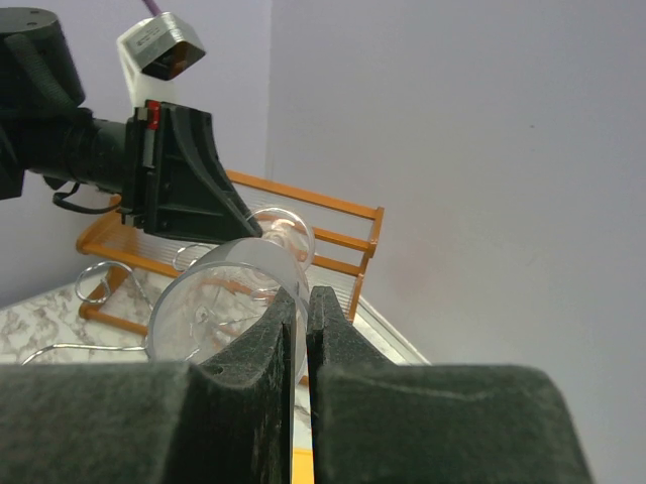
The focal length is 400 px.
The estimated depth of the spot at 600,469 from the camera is 60.3 cm.
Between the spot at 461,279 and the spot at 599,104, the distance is 33.4 cm.
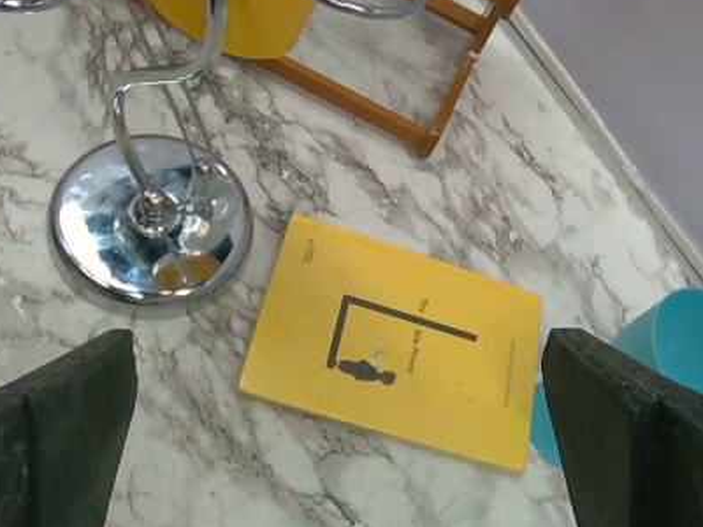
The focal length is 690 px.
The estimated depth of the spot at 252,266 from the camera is 53.0 cm.
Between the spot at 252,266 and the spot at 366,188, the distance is 12.4 cm.
